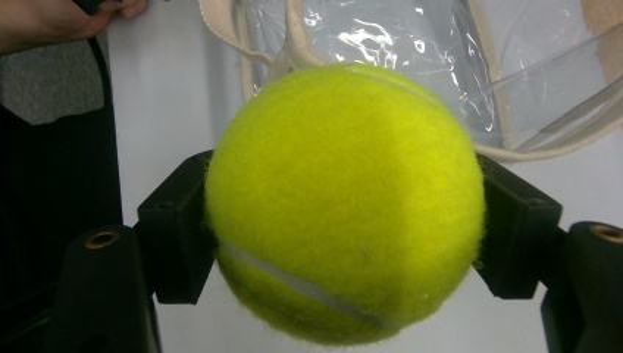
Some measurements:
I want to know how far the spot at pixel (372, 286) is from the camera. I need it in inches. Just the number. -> 2.5
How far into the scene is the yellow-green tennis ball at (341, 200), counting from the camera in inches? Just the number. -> 2.6
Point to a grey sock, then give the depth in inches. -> grey sock not found
